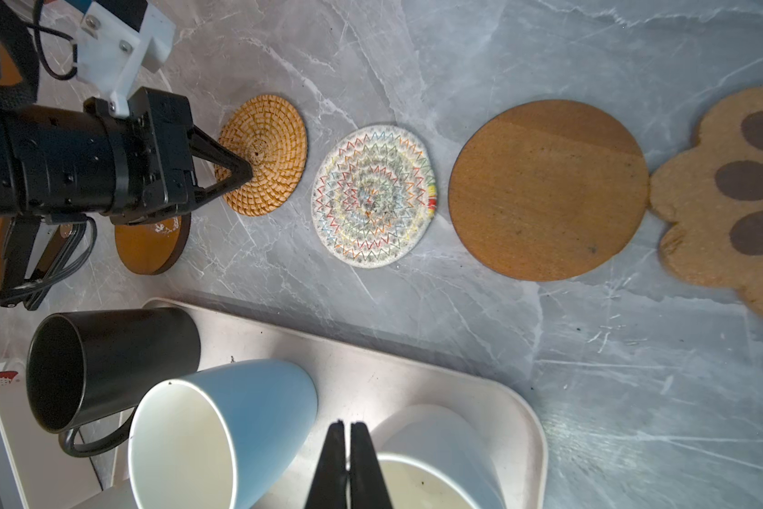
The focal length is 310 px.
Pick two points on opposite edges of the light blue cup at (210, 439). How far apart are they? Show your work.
Real span ≈ 8.7 cm
Edge pixels: (149, 391), (271, 486)
Span in the image = √((271 − 149)² + (486 − 391)²) = 155 px
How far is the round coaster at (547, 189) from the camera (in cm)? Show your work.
Real span ≈ 10.8 cm
Edge pixels: (525, 104), (572, 277)
Span in the image = √((572 − 525)² + (277 − 104)²) = 179 px
Depth = focal length × real span / span in the image = 310 × 10.8 / 179 = 18.7 cm
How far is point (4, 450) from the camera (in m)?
0.32
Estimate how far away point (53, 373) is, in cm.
25.6
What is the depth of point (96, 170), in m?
0.18
